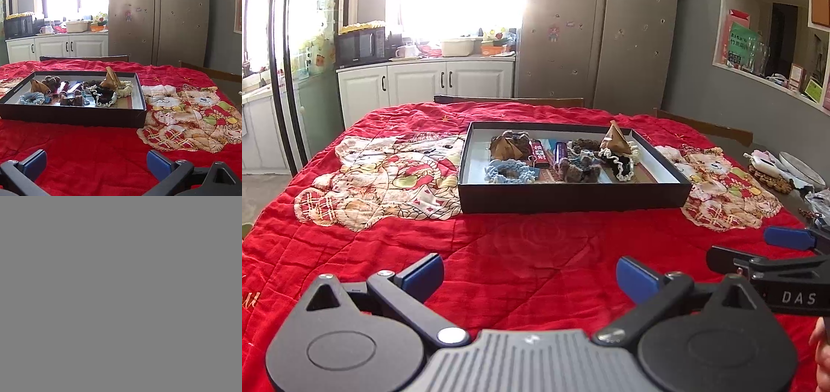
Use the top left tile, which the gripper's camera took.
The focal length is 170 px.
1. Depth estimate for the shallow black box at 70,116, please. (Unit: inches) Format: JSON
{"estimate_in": 12.5}
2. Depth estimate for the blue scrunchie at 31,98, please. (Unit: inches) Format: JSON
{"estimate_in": 15.2}
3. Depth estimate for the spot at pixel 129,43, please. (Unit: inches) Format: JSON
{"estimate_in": 57.6}
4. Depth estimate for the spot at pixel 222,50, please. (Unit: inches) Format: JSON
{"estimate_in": 49.0}
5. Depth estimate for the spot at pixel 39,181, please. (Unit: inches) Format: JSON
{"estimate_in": 7.7}
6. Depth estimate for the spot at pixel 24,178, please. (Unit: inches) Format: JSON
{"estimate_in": 2.5}
